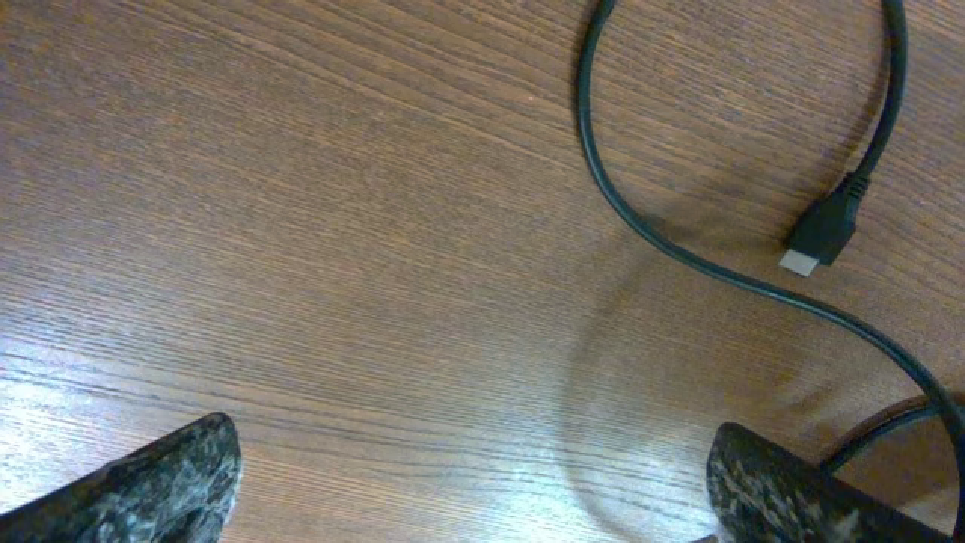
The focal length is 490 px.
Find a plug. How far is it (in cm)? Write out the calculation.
Position in the image: (825, 227)
Edges: (795, 270), (862, 177)
Apparent span = √((862 - 795)² + (270 - 177)²) = 115 px
Real span ≈ 5.1 cm
Depth = focal length × real span / apparent span = 490 × 5.1 / 115 = 21.7 cm
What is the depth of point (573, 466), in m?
0.256
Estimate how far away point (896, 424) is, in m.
0.272
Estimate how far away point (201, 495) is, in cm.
8.1
